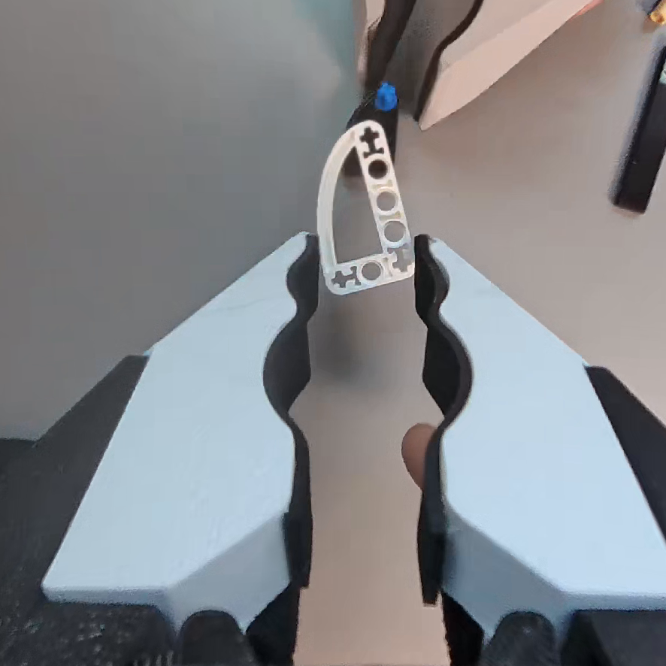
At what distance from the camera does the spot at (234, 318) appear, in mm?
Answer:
About 105 millimeters.
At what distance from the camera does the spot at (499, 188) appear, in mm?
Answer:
About 166 millimeters.
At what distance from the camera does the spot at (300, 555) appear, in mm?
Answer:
About 79 millimeters.
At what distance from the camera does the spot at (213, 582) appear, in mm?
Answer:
About 68 millimeters.
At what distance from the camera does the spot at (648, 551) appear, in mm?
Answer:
About 66 millimeters.
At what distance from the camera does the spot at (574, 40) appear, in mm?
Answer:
About 161 millimeters.
